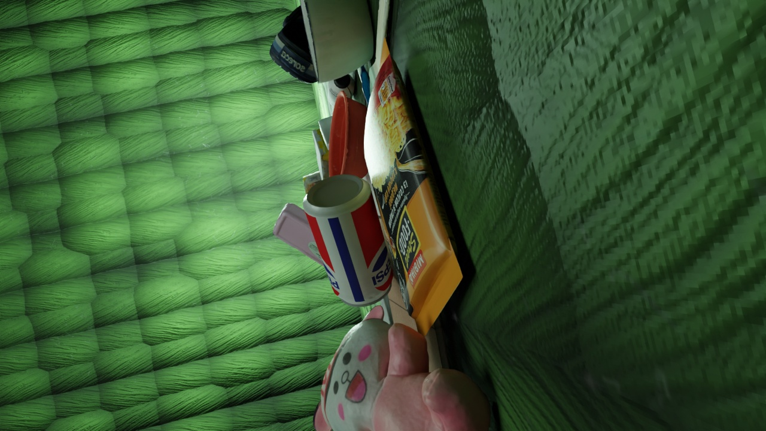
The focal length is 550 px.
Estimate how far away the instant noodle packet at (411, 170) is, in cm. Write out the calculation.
Edge pixels: (385, 40), (426, 333)
Real size ≈ 25.9 cm
Size in the image = √((426 − 385)² + (333 − 40)²) = 296 px
Distance from the camera = focal length × real size / size in the image = 550 × 25.9 / 296 = 48.1 cm
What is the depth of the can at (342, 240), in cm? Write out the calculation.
Edge pixels: (331, 176), (374, 303)
Real size ≈ 14.1 cm
Size in the image = √((374 − 331)² + (303 − 176)²) = 134 px
Distance from the camera = focal length × real size / size in the image = 550 × 14.1 / 134 = 57.9 cm
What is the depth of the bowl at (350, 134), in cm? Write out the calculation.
Edge pixels: (343, 91), (343, 174)
Real size ≈ 10.9 cm
Size in the image = 174 − 91 = 83 px
Distance from the camera = focal length × real size / size in the image = 550 × 10.9 / 83 = 72.2 cm
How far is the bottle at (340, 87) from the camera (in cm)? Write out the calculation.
Edge pixels: (328, 95), (356, 84)
Real size ≈ 4.7 cm
Size in the image = √((356 − 328)² + (95 − 84)²) = 30 px
Distance from the camera = focal length × real size / size in the image = 550 × 4.7 / 30 = 86.2 cm
